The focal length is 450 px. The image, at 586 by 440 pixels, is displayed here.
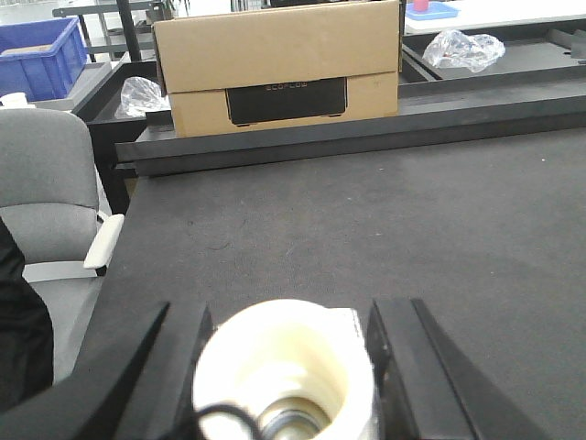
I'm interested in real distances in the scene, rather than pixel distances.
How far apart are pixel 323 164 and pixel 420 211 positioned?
0.24 metres

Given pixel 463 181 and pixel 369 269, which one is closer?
pixel 369 269

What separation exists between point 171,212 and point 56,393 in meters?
0.78

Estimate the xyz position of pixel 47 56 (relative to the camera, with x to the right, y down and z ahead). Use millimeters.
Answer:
(-702, -423, 1344)

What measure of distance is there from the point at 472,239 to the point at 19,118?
1030mm

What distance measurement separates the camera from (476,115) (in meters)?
0.96

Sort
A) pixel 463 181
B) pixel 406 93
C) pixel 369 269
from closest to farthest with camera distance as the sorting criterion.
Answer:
pixel 369 269, pixel 463 181, pixel 406 93

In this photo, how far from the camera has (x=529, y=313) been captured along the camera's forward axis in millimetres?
579

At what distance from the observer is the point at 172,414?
0.07 metres

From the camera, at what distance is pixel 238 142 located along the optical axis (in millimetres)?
917

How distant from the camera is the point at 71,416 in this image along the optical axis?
6.9cm

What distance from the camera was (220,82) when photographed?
876 mm

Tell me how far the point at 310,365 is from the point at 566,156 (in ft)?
3.20

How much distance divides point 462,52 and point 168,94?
124.2 cm

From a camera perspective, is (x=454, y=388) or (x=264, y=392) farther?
(x=264, y=392)

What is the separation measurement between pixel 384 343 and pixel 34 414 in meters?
0.06

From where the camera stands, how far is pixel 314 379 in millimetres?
110

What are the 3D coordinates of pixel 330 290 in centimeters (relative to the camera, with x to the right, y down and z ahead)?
(6.6, 12.8, 63.7)

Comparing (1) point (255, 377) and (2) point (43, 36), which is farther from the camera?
(2) point (43, 36)

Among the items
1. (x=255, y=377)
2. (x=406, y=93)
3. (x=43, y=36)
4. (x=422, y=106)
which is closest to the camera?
(x=255, y=377)

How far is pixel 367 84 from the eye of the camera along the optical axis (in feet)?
3.02

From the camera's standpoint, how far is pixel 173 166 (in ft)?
3.07

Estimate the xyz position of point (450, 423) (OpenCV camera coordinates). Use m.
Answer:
(0.025, 0.034, 0.070)
